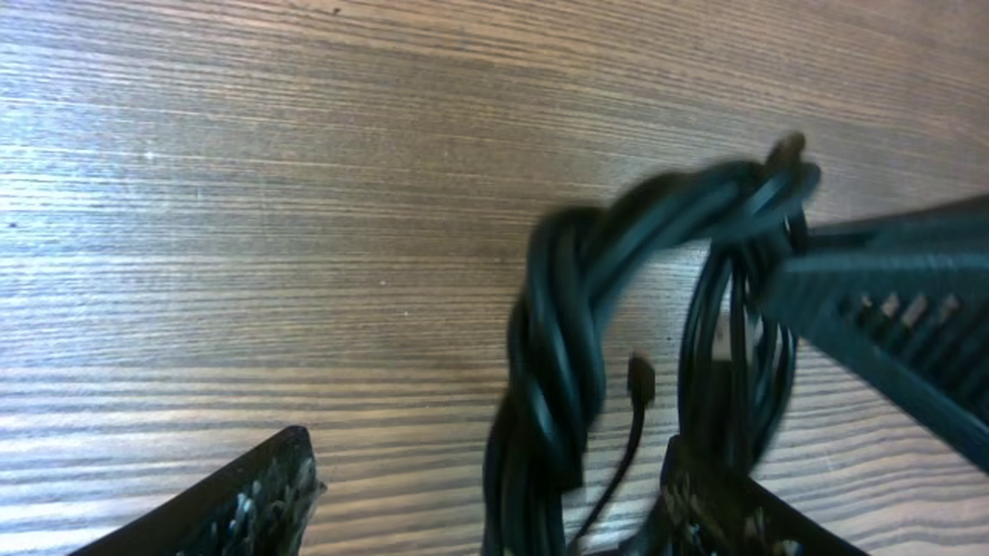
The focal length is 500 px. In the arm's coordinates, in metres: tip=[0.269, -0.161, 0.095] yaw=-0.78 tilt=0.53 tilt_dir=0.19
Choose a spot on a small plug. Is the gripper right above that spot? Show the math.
Small plug: at (642, 379)
Where the gripper would land: (405, 357)
Error right in the picture ~ 0.110 m
Error up in the picture ~ -0.016 m
Picture right, in the arm's axes = (cos(yaw), sin(yaw)) = (cos(-0.78), sin(-0.78)) = (0.711, -0.703)
Picture up, in the arm's axes = (-sin(yaw), cos(yaw)) = (0.703, 0.711)
Move = error right * picture right + error up * picture up = 0.110 * (0.711, -0.703) + (-0.016) * (0.703, 0.711) = (0.067, -0.089) m
Target = tip + move = (0.269, -0.161) + (0.067, -0.089) = (0.336, -0.250) m
Distance to move = sqrt(0.067**2 + (-0.089)**2) = 0.111 m
Lined up (within 0.02 m)? 0.111 >= 0.02, so no
